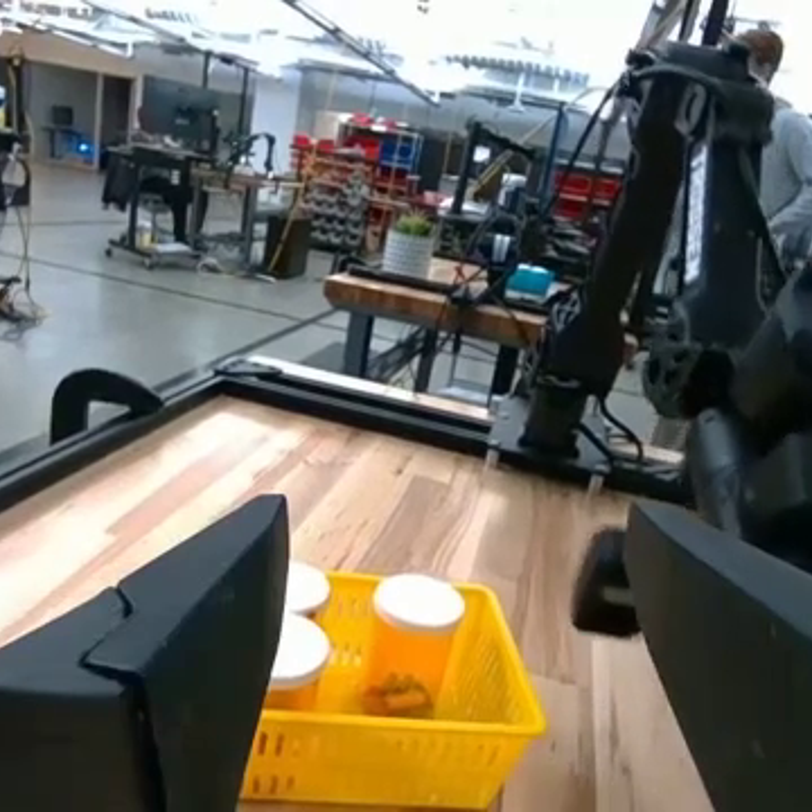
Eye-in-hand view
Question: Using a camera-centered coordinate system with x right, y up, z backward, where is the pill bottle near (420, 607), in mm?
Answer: (9, -98, -367)

